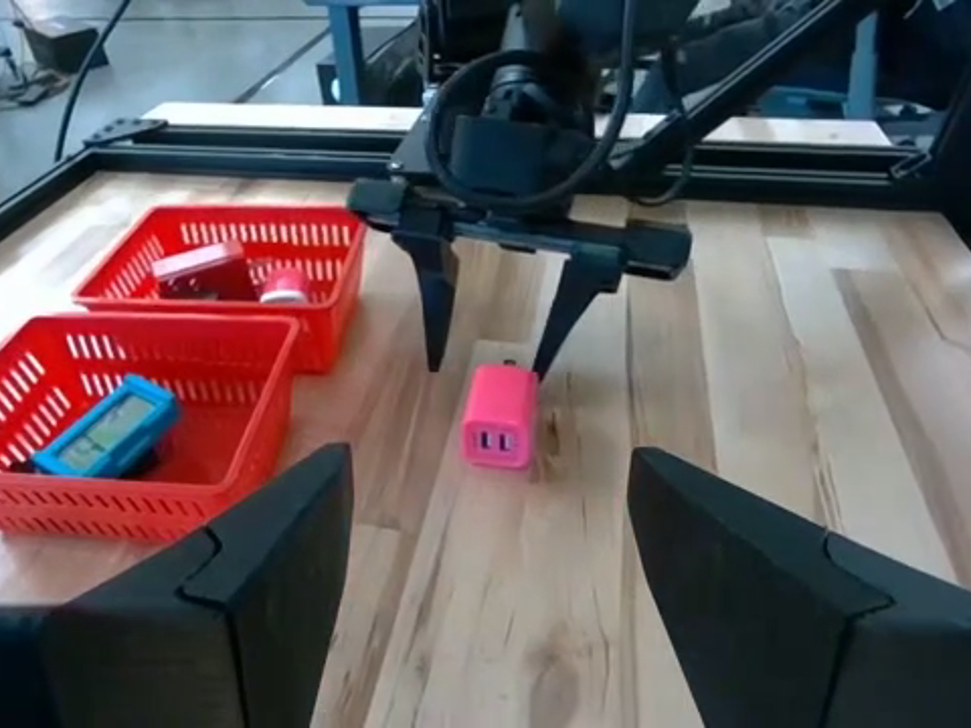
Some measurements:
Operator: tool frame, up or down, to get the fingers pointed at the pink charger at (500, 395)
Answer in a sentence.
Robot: Move down.
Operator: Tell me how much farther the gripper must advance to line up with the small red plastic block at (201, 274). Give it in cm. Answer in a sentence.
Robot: That'd be 29.3 cm.
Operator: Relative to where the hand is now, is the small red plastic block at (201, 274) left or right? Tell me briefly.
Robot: Left, no doubt.
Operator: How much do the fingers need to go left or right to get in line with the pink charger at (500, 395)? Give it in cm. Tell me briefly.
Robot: Best guess: 2.5 cm to the right.
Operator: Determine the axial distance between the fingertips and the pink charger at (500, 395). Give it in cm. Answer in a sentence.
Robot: That'd be 19.9 cm.
